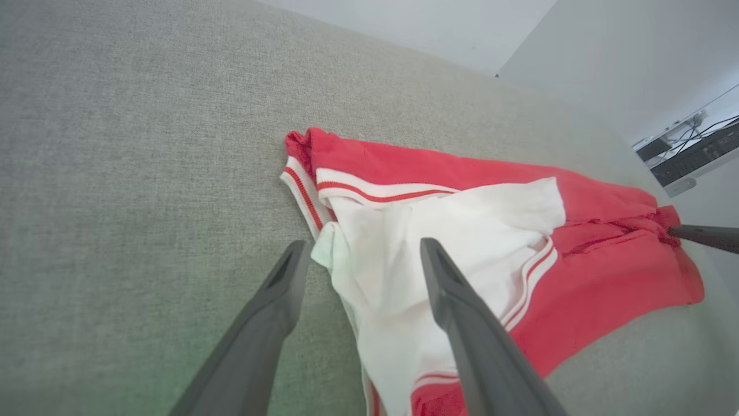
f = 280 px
depth at the garment at 605,278:
0.215 m
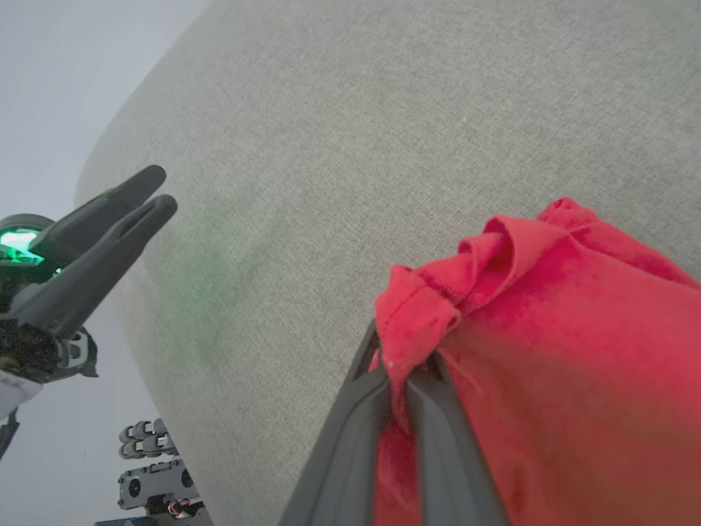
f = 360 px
depth at the spot at pixel 169,391:
0.258 m
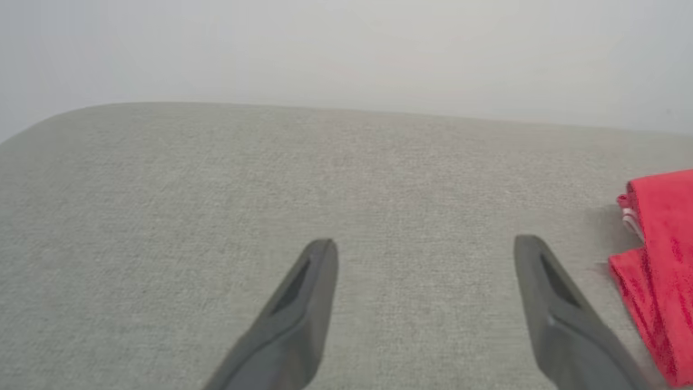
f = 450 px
depth at the spot at pixel 188,155:
0.400 m
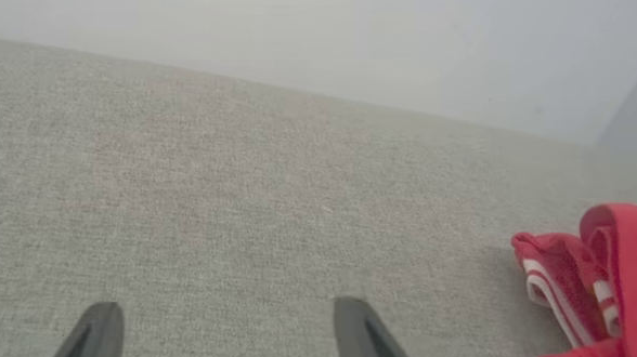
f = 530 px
depth at the spot at pixel 21,23:
0.510 m
